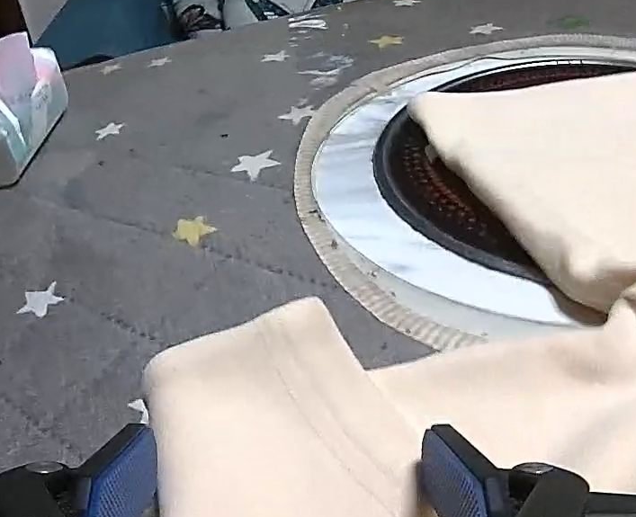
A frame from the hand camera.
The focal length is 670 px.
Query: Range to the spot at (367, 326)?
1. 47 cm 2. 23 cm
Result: 2
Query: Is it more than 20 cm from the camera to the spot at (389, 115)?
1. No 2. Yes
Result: 2
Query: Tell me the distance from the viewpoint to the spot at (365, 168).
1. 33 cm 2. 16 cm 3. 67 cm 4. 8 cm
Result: 1
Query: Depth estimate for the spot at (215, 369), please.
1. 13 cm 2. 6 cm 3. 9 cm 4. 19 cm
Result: 4
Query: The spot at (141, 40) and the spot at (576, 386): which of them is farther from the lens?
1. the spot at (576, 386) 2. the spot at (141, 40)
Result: 2
